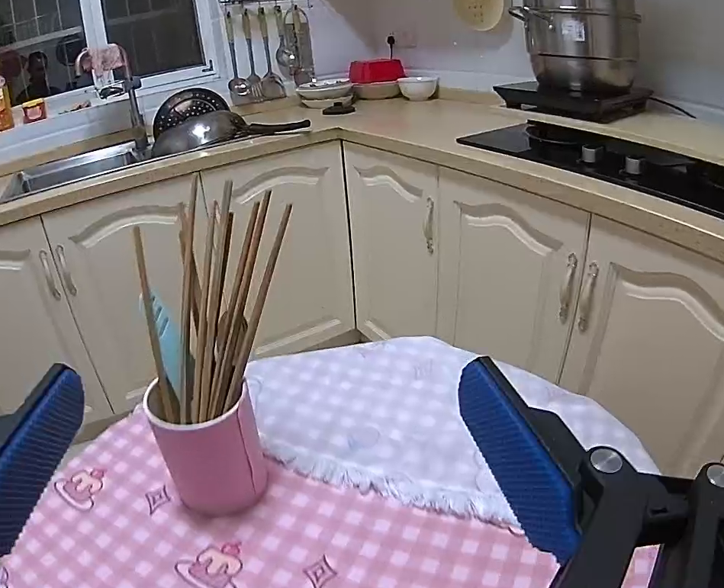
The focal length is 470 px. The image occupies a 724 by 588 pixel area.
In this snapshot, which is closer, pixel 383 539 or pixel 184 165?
pixel 383 539

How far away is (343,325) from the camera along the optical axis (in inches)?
64.64

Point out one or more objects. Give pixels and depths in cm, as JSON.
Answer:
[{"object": "chopsticks", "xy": [220, 289], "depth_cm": 36.1}, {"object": "hob", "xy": [634, 166], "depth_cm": 73.0}, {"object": "steel pot", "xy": [583, 36], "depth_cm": 80.0}, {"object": "white fringed cloth", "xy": [391, 416], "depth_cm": 45.3}, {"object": "cup", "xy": [210, 453], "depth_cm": 31.7}]

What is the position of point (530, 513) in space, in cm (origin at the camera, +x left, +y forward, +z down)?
(-3.6, 8.4, 4.5)

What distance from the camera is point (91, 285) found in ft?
3.546

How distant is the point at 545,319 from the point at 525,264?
0.397 ft

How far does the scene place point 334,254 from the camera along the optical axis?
4.882 feet

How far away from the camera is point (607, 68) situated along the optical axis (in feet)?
2.706

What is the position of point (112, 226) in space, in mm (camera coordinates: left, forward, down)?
(622, 1057, -160)

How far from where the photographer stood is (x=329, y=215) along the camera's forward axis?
4.642 ft

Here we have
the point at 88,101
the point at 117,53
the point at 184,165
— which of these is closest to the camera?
the point at 184,165

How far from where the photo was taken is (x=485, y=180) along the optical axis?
0.932 meters

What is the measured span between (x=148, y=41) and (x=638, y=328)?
1.780m

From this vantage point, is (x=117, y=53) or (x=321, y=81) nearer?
(x=117, y=53)

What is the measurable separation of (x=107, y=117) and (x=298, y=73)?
771 millimetres

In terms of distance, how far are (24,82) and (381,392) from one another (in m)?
1.657

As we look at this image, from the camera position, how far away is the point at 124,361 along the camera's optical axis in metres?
1.224

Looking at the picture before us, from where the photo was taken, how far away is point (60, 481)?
0.362 metres
